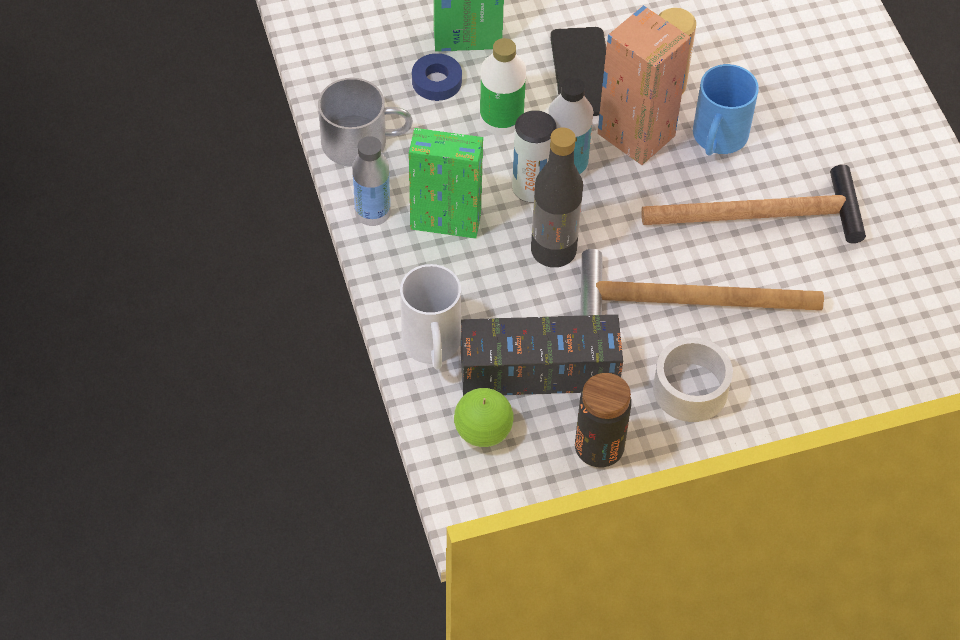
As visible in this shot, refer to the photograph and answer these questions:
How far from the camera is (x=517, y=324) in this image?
2.39 metres

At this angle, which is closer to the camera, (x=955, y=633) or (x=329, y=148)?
(x=329, y=148)

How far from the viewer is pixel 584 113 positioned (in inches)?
98.51

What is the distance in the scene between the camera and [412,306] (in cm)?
244.7

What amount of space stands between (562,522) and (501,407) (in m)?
0.27

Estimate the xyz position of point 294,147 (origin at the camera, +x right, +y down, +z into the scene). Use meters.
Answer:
(-0.355, -0.330, 3.742)

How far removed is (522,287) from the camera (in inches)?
98.80

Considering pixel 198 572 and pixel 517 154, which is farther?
pixel 198 572

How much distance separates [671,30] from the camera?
2.49 meters

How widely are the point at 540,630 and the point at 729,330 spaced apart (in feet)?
1.51

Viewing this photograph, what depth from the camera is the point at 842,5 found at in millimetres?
2787

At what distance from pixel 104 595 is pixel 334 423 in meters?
0.49

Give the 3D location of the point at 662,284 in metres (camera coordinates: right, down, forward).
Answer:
(0.232, -0.045, 2.487)

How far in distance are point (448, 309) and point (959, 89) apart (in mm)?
1841

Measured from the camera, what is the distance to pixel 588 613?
2.32 meters

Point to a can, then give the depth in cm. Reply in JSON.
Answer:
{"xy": [530, 151], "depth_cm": 249.0}

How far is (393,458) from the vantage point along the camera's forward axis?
337.1 centimetres

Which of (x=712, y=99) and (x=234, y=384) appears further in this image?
(x=234, y=384)
